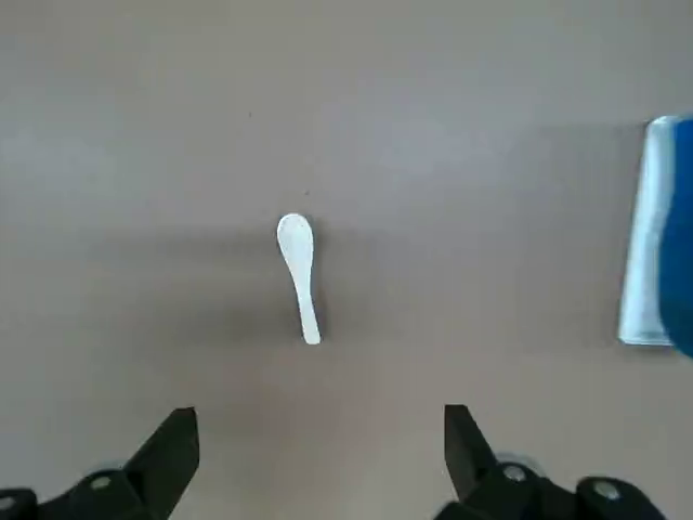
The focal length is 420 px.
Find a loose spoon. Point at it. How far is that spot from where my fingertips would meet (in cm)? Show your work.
Where the fingertips would meet: at (324, 408), depth ≈ 15.6 cm
Loose spoon: at (298, 272), depth ≈ 44.4 cm
Ahead = object depth - fingertip depth = 44.4 - 15.6 = 28.8 cm
Right of the fingertips ≈ -4.4 cm
Down from the fingertips ≈ -4.3 cm
Distance = √(ahead² + right² + down²) = √(28.8² + (-4.4)² + (-4.3)²) = 29.4 cm
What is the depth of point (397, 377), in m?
0.473
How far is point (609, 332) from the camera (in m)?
0.457
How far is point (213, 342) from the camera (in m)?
0.473
